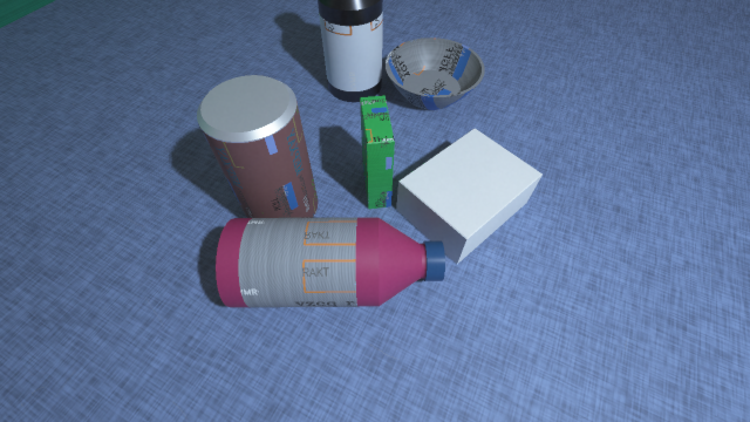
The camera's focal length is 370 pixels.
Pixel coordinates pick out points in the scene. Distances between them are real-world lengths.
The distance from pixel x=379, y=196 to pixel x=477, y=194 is 0.08 meters.
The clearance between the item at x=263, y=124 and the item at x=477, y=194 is 0.07 meters.
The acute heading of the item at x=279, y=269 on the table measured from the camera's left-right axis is 0°.
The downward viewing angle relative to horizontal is 55°.
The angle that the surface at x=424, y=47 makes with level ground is 62°.
